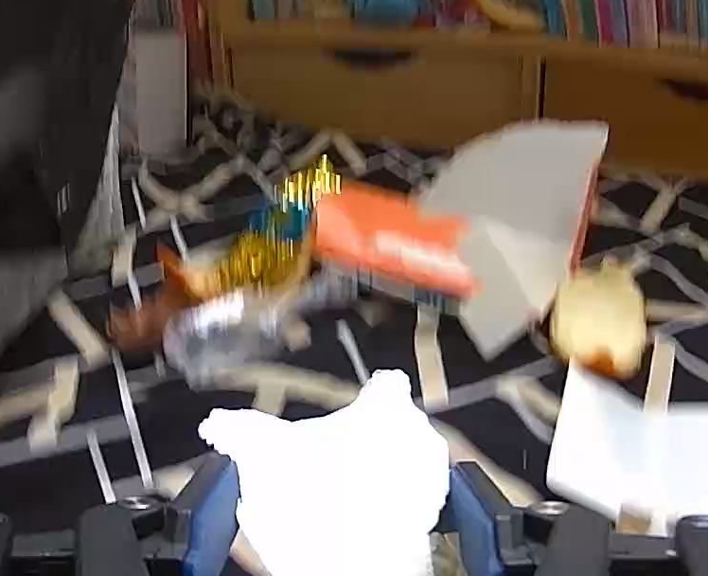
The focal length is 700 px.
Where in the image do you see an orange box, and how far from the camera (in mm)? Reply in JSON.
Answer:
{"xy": [398, 250], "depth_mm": 310}

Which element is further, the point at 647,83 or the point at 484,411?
the point at 647,83

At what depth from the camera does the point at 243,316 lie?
271 mm

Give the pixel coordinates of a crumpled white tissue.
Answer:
[342, 487]

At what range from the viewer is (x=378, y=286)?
30.8 centimetres

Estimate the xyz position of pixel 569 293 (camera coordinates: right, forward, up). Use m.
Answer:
(0.094, 0.299, -0.002)

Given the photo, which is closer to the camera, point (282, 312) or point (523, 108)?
point (282, 312)

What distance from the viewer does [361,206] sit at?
332 millimetres

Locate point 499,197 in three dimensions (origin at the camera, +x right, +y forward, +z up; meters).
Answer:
(0.077, 0.368, 0.048)

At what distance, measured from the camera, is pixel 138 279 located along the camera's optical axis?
33.4 centimetres

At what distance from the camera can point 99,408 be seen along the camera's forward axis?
24.7 centimetres

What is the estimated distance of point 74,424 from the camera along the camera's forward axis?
236 mm

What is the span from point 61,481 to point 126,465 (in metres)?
0.023

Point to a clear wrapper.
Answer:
(228, 335)

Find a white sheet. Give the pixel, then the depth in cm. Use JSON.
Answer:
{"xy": [682, 459], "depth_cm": 21.2}

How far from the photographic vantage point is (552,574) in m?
0.075

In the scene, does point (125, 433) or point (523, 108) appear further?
point (523, 108)

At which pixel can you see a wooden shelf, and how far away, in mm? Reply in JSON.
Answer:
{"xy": [540, 89], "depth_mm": 462}

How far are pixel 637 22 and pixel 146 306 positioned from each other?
37.7 cm

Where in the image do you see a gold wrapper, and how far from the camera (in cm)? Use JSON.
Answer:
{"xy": [275, 245], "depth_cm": 30.1}

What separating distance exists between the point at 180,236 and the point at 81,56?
0.498ft

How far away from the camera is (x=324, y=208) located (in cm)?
32.3

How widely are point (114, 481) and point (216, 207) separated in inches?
8.91
